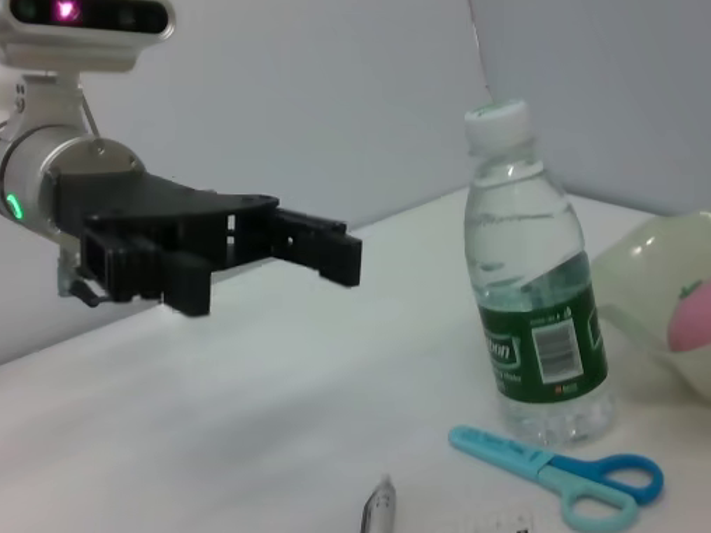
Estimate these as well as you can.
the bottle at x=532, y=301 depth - 405 millimeters
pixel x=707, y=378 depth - 406 millimeters
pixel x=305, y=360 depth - 632 millimeters
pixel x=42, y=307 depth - 814 millimeters
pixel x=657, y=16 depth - 624 millimeters
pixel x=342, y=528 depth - 431 millimeters
